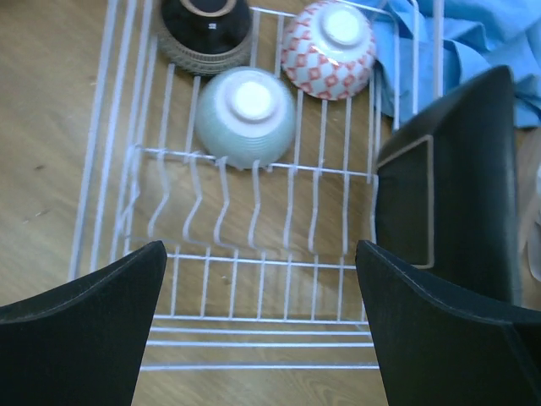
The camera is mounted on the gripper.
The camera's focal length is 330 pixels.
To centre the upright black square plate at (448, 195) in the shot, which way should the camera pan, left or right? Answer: right
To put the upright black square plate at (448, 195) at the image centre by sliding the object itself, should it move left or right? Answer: left
